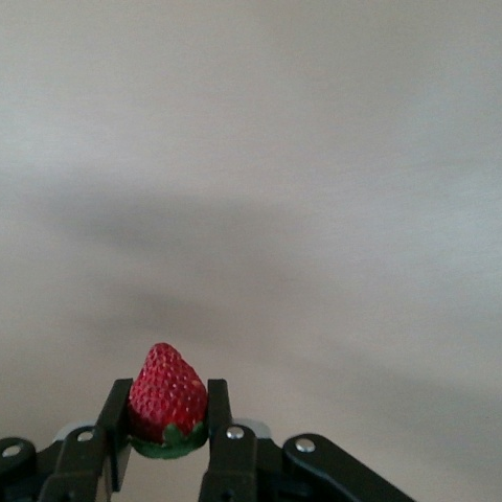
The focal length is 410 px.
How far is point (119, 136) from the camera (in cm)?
27.8
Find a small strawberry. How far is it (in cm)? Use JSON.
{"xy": [167, 403], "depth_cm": 13.4}
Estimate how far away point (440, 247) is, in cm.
23.5
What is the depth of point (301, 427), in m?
0.264
